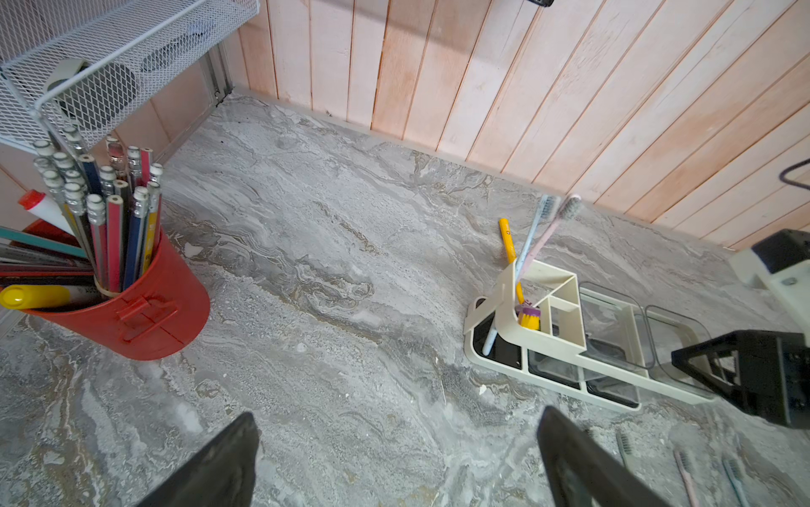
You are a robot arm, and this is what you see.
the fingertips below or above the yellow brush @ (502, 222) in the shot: below
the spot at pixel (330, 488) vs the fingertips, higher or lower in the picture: lower
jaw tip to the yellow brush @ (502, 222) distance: 42 centimetres
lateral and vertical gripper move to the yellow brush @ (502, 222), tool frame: right: 17 centimetres; down: 7 centimetres
